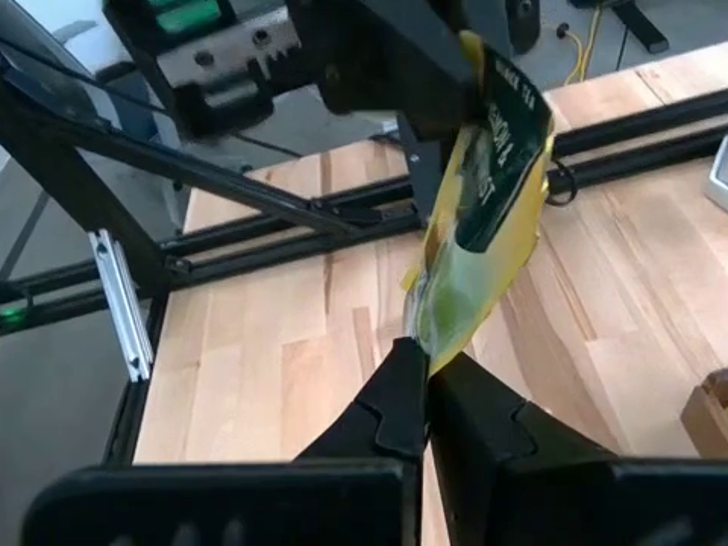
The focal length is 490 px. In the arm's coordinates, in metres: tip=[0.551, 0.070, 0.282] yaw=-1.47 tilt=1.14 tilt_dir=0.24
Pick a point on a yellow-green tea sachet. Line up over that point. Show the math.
Yellow-green tea sachet: pixel (486, 181)
Spot straight below the gripper: (429, 357)
Error right in the picture ≈ 0.019 m
Error up in the picture ≈ 0.020 m
Picture right, in the arm's axes = (cos(yaw), sin(yaw)) = (cos(-1.47), sin(-1.47)) = (0.101, -0.995)
Picture up, in the arm's axes = (-sin(yaw), cos(yaw)) = (0.995, 0.101)
Move = error right × picture right + error up × picture up = 0.019 × (0.101, -0.995) + 0.020 × (0.995, 0.101) = (0.022, -0.017) m
New position = tip + move = (0.551, 0.070) + (0.022, -0.017) = (0.573, 0.053) m
Length of the move = √(0.022² + (-0.017)²) = 0.028 m
Lined up to begin with (within 0.02 m)? 0.028 ≥ 0.02, so no
